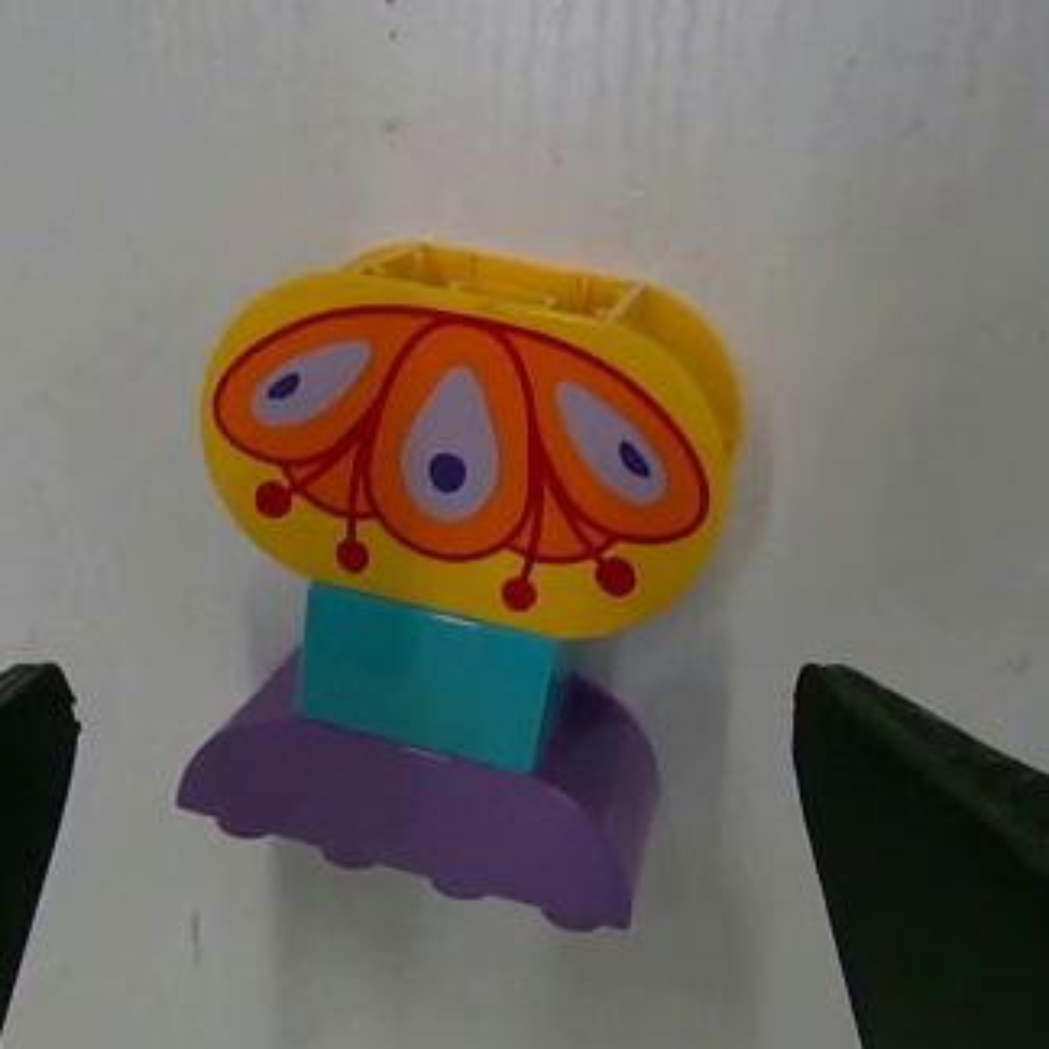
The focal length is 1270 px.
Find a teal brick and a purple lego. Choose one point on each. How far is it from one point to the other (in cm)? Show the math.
Teal brick: pixel (393, 668), depth ≈ 15.8 cm
Purple lego: pixel (552, 836), depth ≈ 16.0 cm
Offset across the image ≈ 2.9 cm
Depth offset = 16.0 - 15.8 = 0.2 cm
Straight-line distance = √(offset across the image² + depth offset²) = √(2.9² + 0.2²) = 2.9 cm
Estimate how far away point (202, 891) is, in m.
0.218
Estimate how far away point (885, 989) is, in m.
0.115
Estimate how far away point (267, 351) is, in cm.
14.7
